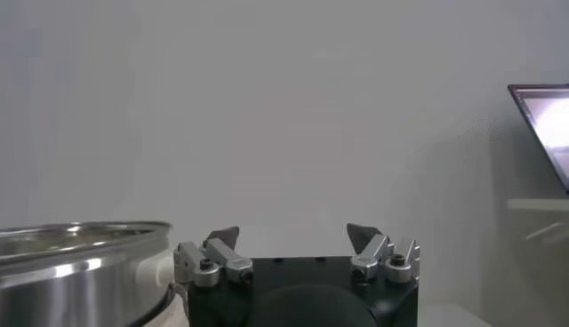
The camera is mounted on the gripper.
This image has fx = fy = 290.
What's the range from the camera to point (34, 34)? Tell me briefly.

It's roughly 659 millimeters from the lens.

Report the depth value at point (523, 170). Tell me briefly.

Close to 650 millimeters.

What depth would a depth sensor at the camera report for point (493, 28)? Tell me briefly.

It's roughly 672 millimeters from the lens.

Estimate depth: point (46, 42). Tell me briefly.

Roughly 659 millimeters from the viewpoint.

Distance of point (73, 172) from the lens? Tell me briefly.

That's 649 millimeters.

